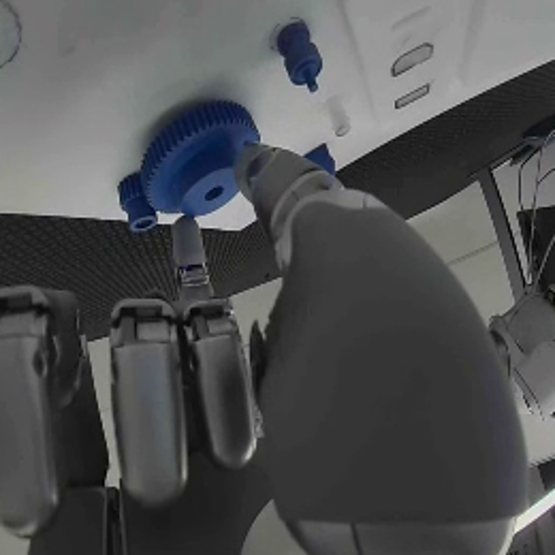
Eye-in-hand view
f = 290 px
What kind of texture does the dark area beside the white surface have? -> It has a fine, mesh-like woven texture.
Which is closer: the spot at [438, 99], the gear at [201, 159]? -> gear at [201, 159]
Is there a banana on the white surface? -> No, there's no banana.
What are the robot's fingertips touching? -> They are touching a large blue gear.
